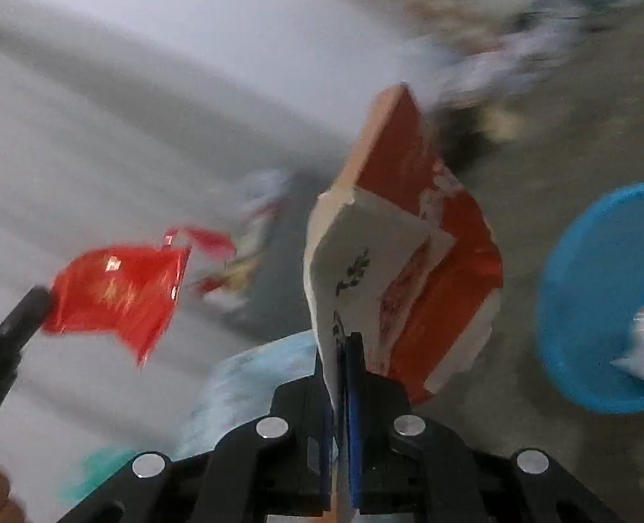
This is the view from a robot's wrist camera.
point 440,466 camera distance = 0.06 metres.
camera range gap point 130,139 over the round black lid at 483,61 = No round black lid visible.
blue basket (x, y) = 641,294
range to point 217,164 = 1.51 metres.
